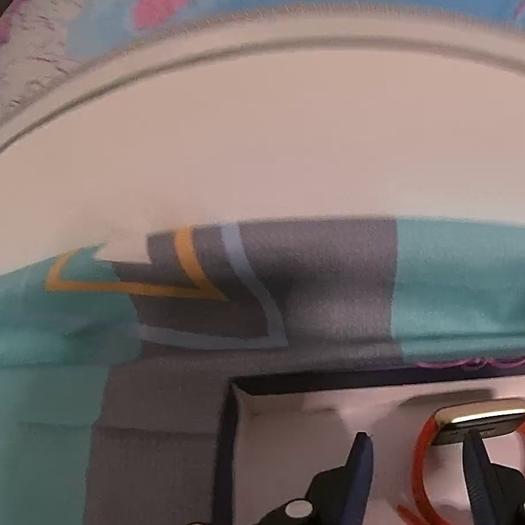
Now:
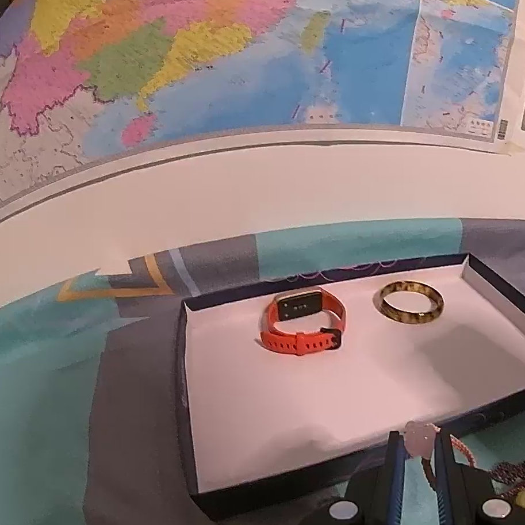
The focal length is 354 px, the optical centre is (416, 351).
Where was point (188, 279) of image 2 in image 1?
[259, 287]
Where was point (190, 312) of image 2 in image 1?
[246, 397]
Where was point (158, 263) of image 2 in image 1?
[199, 251]
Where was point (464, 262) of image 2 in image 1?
out of view
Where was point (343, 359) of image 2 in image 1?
out of view
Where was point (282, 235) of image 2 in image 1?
[450, 233]
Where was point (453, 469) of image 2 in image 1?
on the gripper
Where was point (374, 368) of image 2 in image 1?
out of view
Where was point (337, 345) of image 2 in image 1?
out of view
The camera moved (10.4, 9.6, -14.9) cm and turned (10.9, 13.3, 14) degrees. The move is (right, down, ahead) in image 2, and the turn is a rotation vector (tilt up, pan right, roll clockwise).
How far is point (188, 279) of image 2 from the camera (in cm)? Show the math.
In image 1: (259, 287)
Lens distortion: too large to triangulate
Depth by eye ≈ 30.6 cm
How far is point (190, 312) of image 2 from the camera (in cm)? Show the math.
In image 1: (246, 397)
Lens distortion: too large to triangulate
Depth by eye ≈ 25.7 cm
